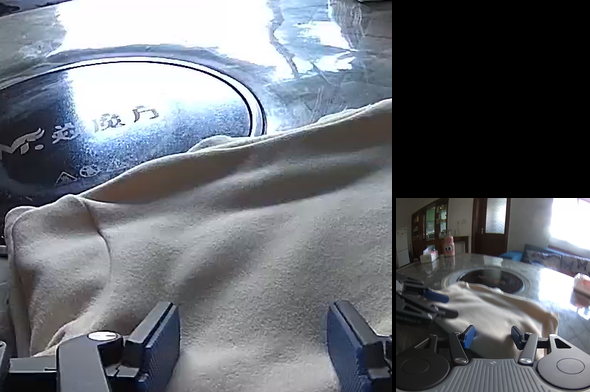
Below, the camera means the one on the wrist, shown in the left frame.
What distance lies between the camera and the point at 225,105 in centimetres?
34.8

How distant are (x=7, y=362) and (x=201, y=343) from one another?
0.264 feet

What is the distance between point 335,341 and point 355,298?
0.045 meters

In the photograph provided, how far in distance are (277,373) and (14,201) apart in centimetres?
19.2

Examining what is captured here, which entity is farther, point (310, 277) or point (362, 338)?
point (310, 277)

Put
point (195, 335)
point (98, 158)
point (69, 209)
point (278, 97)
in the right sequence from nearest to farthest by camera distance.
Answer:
point (195, 335) → point (69, 209) → point (98, 158) → point (278, 97)

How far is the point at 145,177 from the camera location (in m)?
0.244

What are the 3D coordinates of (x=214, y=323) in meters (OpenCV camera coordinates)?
(0.006, 0.042, 0.171)

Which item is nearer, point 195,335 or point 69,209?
point 195,335

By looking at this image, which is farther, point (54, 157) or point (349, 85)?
point (349, 85)

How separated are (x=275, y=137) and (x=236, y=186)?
3.7 centimetres

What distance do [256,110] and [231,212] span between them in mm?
130

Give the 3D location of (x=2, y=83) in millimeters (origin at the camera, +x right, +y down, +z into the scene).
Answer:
(-165, -94, 419)

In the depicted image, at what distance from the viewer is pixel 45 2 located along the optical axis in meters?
1.528

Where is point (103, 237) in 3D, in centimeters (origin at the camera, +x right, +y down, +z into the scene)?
(-3.8, 1.7, 21.3)

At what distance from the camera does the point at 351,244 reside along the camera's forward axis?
19.6cm

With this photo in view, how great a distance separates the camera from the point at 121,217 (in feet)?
0.736

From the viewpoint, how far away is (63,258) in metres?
0.197

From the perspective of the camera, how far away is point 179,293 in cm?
18.3

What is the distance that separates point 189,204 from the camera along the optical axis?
9.05 inches

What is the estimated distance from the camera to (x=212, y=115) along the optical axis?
13.25 inches

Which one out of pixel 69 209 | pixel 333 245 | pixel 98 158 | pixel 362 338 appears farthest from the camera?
pixel 98 158

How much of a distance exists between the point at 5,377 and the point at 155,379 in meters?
0.037
